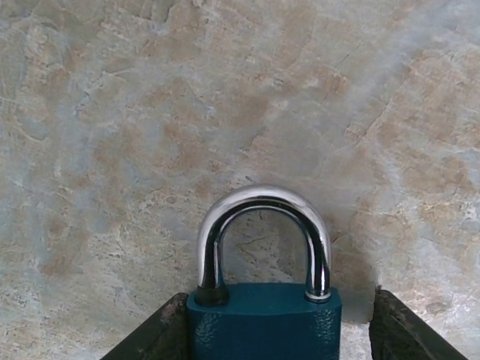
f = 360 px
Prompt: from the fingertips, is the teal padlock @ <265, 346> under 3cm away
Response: Yep

